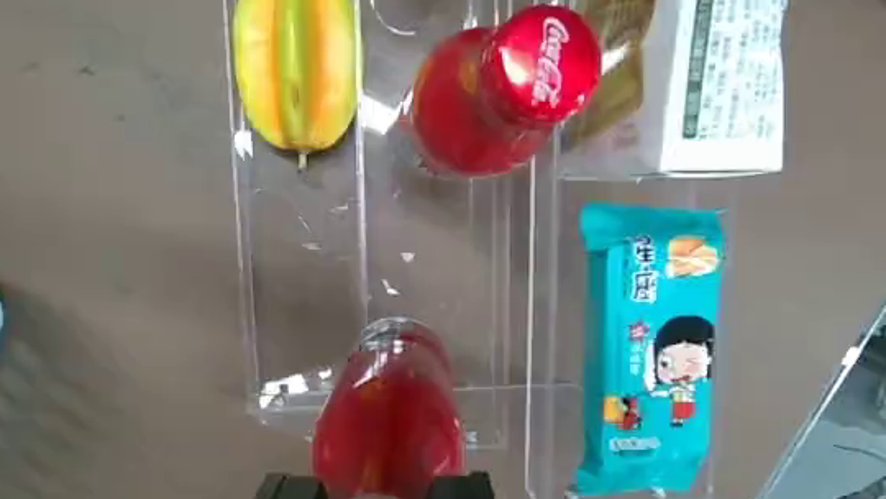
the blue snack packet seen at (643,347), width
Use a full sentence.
A gripper closing on the blue snack packet seen at (643,347) needs an opening of about 5.1 cm.
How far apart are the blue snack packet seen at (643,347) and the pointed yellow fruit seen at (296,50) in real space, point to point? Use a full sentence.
A string stretched from the blue snack packet seen at (643,347) to the pointed yellow fruit seen at (296,50) would measure 22.9 cm.
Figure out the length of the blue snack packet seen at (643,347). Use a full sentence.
Tip to tip, the blue snack packet seen at (643,347) measures about 11.7 cm.
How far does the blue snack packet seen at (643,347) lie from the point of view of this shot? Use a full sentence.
The estimated depth of the blue snack packet seen at (643,347) from the camera is 24.7 cm.
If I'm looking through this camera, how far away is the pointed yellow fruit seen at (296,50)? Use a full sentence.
The distance between the lens and the pointed yellow fruit seen at (296,50) is 33.0 cm.
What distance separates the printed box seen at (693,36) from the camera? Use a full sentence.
The image puts the printed box seen at (693,36) at a depth of 16.8 cm.
